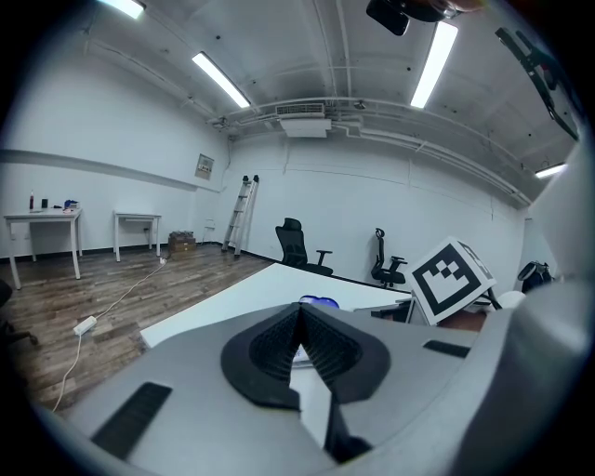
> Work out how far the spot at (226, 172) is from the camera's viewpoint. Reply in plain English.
I'd say 332 cm.
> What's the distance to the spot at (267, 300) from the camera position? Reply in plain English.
That's 38 cm.
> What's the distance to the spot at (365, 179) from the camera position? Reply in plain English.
Approximately 239 cm.
